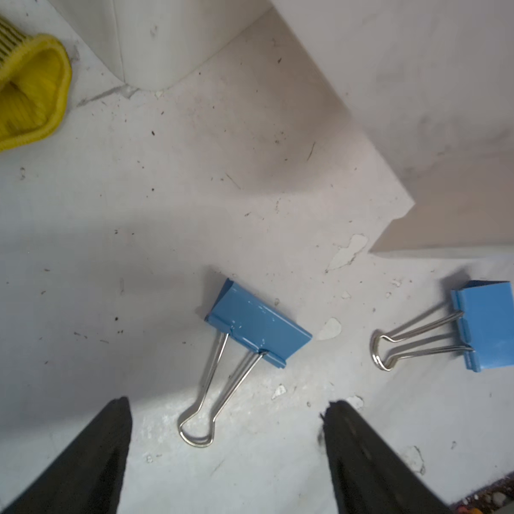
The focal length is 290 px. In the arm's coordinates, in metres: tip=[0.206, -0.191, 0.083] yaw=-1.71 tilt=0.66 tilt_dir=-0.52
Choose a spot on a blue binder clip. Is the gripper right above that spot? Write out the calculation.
Blue binder clip: at (257, 329)
Going straight down, the gripper lands at: (200, 369)
Error right in the image: about 0.027 m
Error up in the image: about 0.020 m
Image right, in the arm's axes = (cos(yaw), sin(yaw)) = (cos(-1.71), sin(-1.71)) = (-0.139, -0.990)
Image up, in the arm's axes = (-sin(yaw), cos(yaw)) = (0.990, -0.139)
Move = error right * image right + error up * image up = 0.027 * (-0.139, -0.990) + 0.020 * (0.990, -0.139) = (0.016, -0.030) m
Target = tip + move = (0.206, -0.191) + (0.016, -0.030) = (0.222, -0.221) m
Length of the move = sqrt(0.016^2 + (-0.030)^2) = 0.034 m
Lined up (within 0.02 m)? 0.034 >= 0.02, so no
